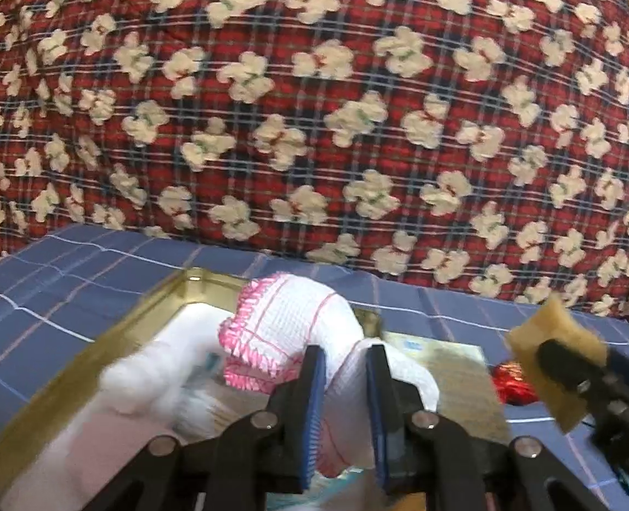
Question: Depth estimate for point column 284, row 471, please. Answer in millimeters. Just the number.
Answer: 62

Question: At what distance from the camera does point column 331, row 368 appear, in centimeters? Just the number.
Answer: 11.7

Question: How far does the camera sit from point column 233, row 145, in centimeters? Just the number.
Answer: 43.4

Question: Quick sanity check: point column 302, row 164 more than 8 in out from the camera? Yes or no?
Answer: Yes.

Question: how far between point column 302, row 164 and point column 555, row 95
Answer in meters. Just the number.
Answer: 0.417

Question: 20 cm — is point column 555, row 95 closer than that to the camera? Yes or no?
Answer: No.

